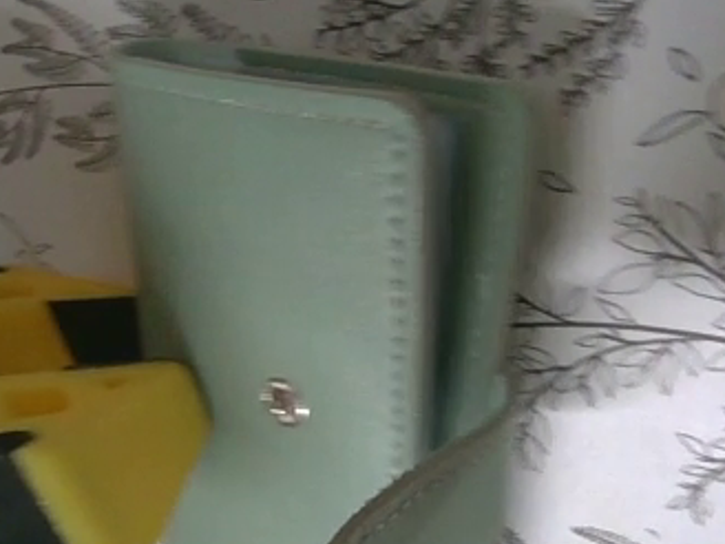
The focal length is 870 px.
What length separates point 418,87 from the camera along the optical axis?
13.1 cm

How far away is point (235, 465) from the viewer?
15.5 centimetres

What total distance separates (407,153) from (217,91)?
0.032 metres

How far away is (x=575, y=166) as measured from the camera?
12.9cm

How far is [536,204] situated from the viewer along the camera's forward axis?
0.134 metres

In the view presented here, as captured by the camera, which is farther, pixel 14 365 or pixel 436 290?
pixel 14 365

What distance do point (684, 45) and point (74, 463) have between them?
10.2 centimetres

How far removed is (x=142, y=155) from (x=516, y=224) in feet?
0.202

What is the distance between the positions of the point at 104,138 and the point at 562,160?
9.6 cm

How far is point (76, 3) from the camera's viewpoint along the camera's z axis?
0.558 feet

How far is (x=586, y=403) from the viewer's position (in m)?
0.140

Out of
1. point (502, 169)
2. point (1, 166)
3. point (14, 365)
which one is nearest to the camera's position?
point (502, 169)

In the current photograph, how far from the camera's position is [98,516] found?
127mm

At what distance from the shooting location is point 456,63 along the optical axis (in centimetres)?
13.4

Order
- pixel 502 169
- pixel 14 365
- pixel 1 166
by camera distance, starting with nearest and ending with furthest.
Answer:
pixel 502 169 → pixel 14 365 → pixel 1 166

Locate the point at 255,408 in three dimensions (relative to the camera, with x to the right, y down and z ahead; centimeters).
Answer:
(-1.8, 2.3, 14.6)

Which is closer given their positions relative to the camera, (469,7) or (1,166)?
(469,7)

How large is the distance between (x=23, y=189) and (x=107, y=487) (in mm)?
94

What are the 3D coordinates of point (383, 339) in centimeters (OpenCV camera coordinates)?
(0.3, 1.0, 12.5)

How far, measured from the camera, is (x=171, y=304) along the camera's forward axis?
0.498 feet

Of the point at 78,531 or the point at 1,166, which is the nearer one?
the point at 78,531

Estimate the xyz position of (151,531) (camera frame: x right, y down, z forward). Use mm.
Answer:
(-35, 43, 138)

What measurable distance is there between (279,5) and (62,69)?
5.7cm
